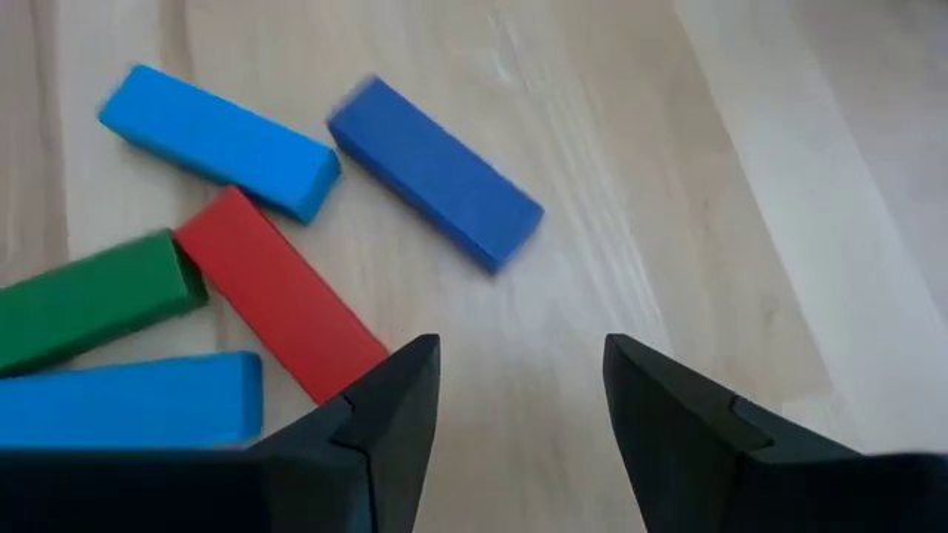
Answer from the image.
Prompt: If you rotated the image a half turn, which side of the dark blue bar seen at 433,172 would the red bar seen at 274,298 be on, left or right?
Response: right

Prompt: If I poke the right side of the red bar seen at 274,298, as seen in the image, does it move closer to the dark blue bar seen at 433,172?
Response: no

Prompt: Sliding a ruler held flat across the picture from its bottom edge upward, which of the green bar seen at 89,302 or the dark blue bar seen at 433,172 does the ruler reach first?
Response: the green bar

Prompt: For someone looking through this camera's viewfinder, is the green bar seen at 89,302 on their right or left?
Response: left

